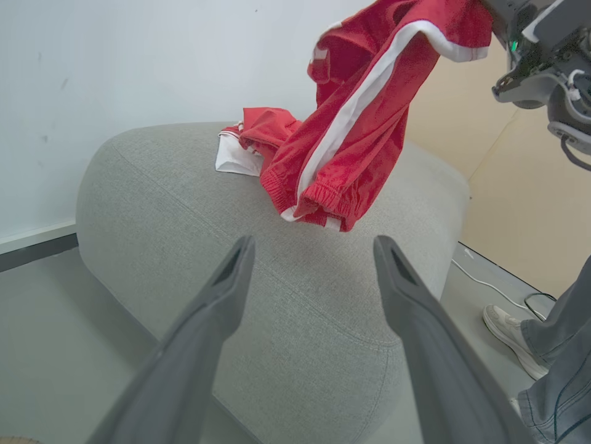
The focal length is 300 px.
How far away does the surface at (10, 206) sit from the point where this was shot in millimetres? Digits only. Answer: 510
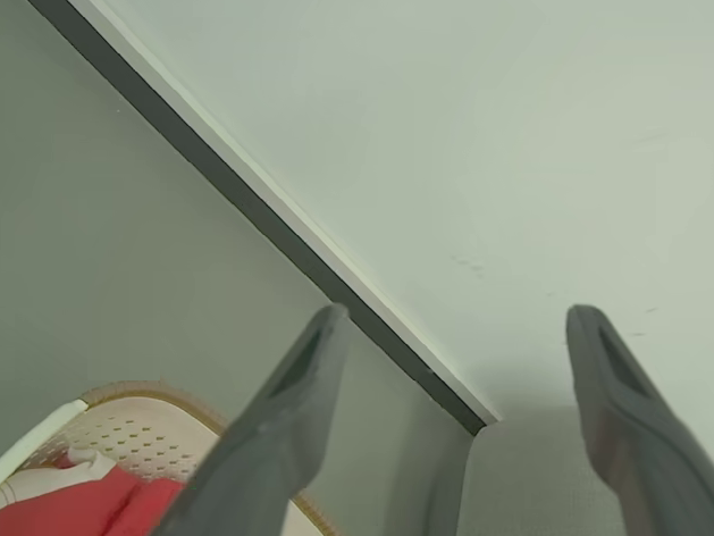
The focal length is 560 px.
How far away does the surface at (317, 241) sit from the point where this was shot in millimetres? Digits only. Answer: 734
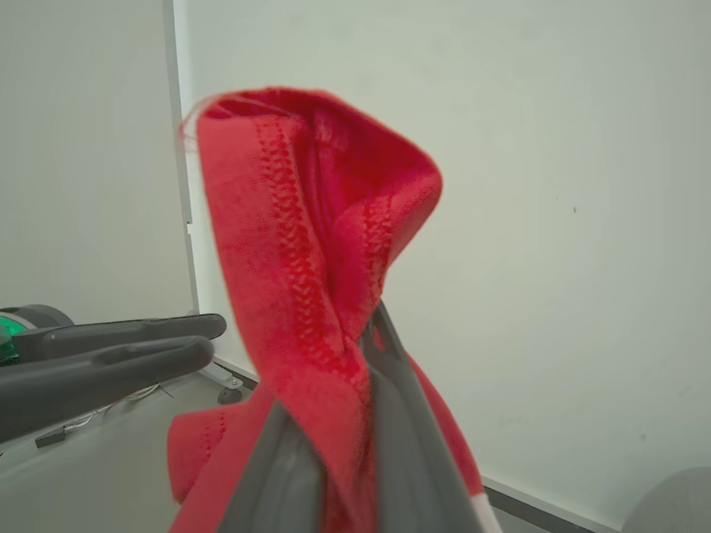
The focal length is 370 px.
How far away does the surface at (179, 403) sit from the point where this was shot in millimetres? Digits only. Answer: 1008
